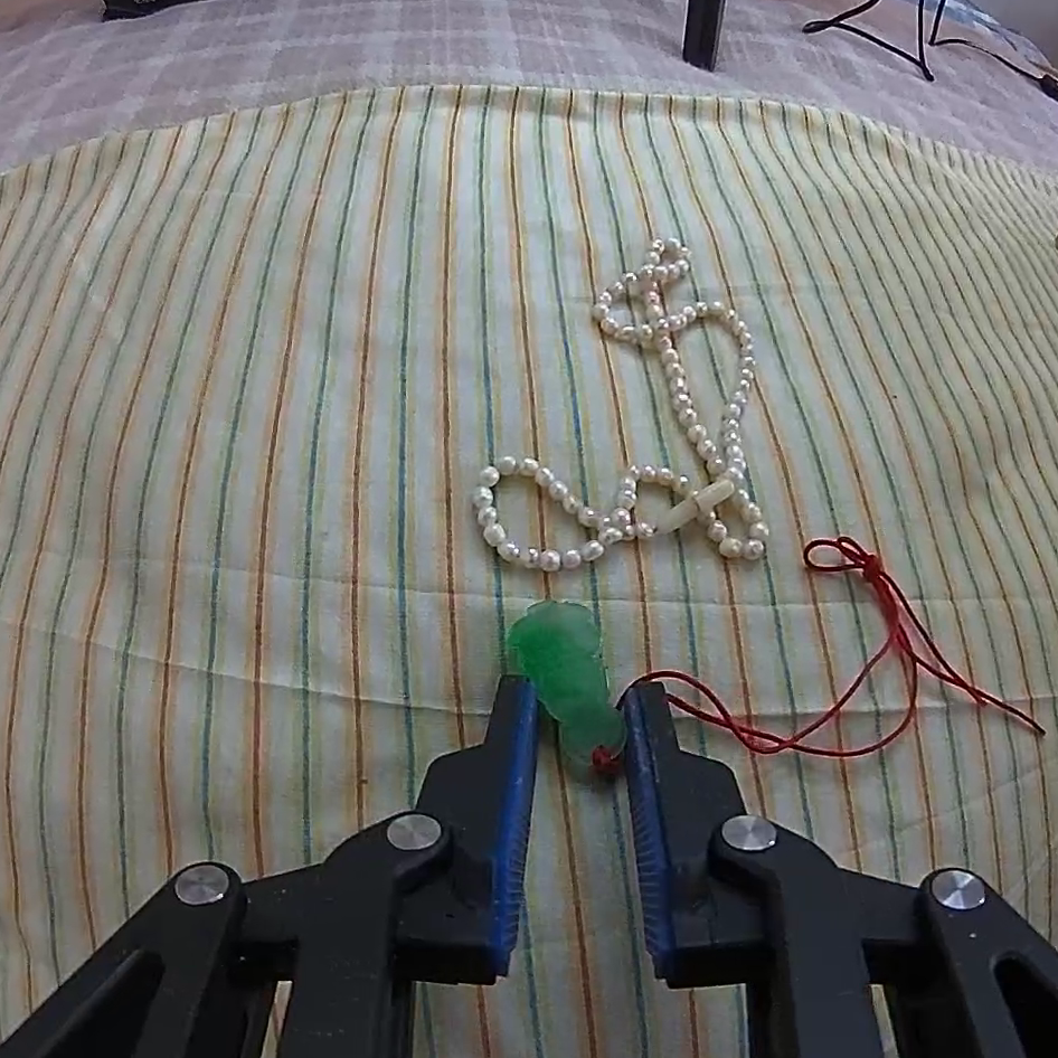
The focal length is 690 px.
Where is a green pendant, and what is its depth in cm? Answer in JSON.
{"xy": [560, 674], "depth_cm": 11.8}
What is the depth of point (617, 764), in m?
0.117
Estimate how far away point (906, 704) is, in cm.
13.1
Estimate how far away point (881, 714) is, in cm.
12.9
